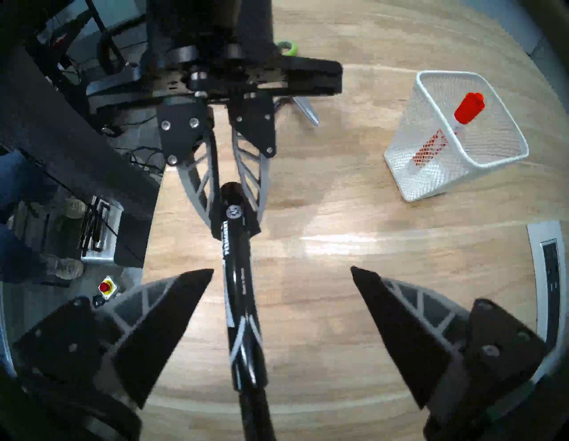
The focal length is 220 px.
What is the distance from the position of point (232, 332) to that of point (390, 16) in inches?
23.91

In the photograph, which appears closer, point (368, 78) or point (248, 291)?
point (248, 291)

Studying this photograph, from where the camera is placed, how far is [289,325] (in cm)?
20.2

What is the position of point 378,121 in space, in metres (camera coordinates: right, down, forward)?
(0.129, -0.125, 0.275)

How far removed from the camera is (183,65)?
89 mm

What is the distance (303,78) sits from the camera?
122mm

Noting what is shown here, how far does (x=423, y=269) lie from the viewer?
0.707 feet

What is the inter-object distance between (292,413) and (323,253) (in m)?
0.159

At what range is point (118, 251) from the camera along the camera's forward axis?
646 mm

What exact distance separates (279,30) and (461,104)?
34.3 cm

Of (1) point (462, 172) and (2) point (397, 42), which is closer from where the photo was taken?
(1) point (462, 172)

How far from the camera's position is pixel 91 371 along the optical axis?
1.72 inches

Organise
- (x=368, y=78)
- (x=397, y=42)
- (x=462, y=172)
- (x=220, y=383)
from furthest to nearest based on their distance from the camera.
(x=397, y=42) > (x=368, y=78) > (x=220, y=383) > (x=462, y=172)

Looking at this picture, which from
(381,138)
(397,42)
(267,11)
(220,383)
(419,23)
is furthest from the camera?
(419,23)

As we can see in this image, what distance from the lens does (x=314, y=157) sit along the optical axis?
25.8 centimetres

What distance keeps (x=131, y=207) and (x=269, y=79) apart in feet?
1.948

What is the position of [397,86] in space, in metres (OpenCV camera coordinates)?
(0.176, -0.194, 0.296)

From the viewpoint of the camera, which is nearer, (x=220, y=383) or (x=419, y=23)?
(x=220, y=383)

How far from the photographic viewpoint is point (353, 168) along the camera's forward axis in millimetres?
253

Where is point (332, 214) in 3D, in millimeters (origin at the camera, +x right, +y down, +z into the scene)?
(57, -1, 236)

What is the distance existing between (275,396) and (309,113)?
1.010ft

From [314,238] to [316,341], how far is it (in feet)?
0.332

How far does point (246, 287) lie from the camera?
0.407 feet
